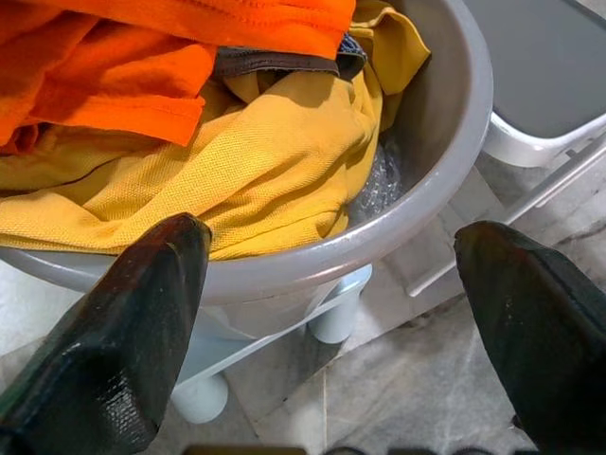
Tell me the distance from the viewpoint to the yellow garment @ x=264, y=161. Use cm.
16.7cm

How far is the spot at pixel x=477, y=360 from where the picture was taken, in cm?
72.5cm

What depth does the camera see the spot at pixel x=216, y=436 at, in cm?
63.2cm

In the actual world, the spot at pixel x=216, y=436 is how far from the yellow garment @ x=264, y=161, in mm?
611mm

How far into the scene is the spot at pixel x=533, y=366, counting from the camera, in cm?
7.2cm

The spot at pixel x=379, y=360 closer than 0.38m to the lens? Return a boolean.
false

